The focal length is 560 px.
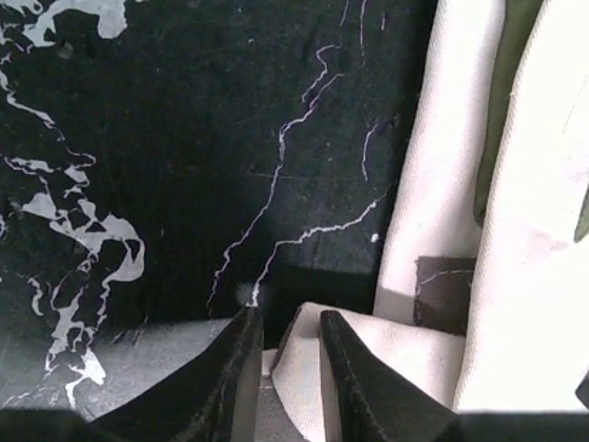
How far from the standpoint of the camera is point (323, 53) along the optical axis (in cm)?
14.7

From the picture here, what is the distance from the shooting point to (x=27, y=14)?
11.8cm

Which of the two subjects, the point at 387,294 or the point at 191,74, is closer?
the point at 191,74

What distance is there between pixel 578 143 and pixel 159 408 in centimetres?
13.5

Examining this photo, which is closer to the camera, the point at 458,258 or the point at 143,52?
the point at 143,52

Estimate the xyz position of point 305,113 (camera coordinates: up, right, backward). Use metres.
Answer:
(0.028, 0.003, -0.149)

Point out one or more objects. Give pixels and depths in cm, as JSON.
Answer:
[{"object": "glove", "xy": [561, 233], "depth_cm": 16.4}]

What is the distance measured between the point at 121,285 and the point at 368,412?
0.081 meters

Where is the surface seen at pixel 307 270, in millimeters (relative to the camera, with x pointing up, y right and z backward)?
(-14, 4, -159)

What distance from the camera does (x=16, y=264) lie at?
0.127m

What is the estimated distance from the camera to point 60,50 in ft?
0.400

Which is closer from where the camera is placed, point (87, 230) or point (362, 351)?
point (362, 351)

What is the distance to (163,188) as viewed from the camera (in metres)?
0.138

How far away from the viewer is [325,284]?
0.163 metres

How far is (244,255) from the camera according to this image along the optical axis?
15.0 cm

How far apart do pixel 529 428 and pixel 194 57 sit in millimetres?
119

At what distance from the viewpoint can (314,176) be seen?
0.505 ft

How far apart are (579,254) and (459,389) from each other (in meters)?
0.056
